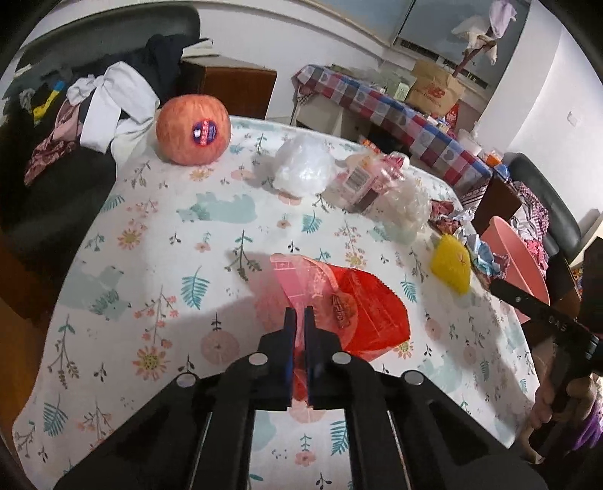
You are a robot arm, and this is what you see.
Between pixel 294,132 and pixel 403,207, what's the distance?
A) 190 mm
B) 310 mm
A
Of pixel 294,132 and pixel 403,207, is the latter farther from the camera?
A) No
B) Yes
A
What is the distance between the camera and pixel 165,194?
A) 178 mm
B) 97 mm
A
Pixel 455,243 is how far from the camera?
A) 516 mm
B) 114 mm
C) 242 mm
C
